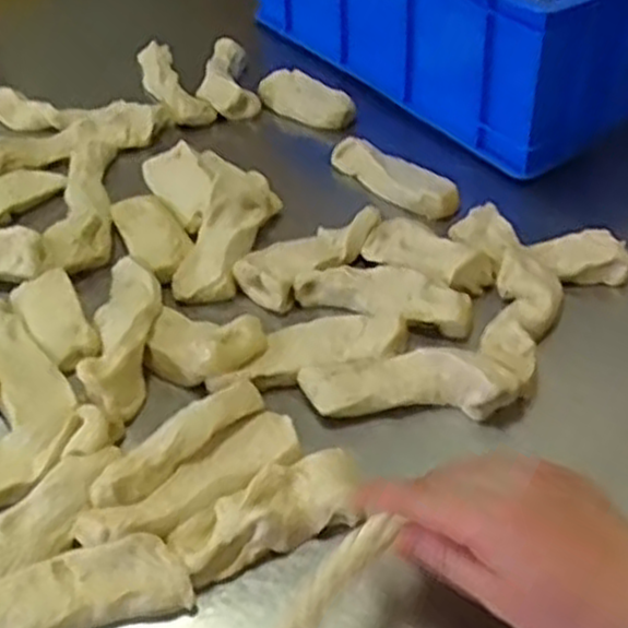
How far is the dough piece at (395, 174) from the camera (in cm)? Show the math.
Opposite edges: (333, 151), (458, 210)
Real size ~ 13.5 cm
Apparent size = sqrt((458 - 333)**2 + (210 - 151)**2) = 138 px
Focal length ~ 850 px
Distance from the camera = focal length * real size / apparent size = 850 * 13.5 / 138 = 83.2 cm
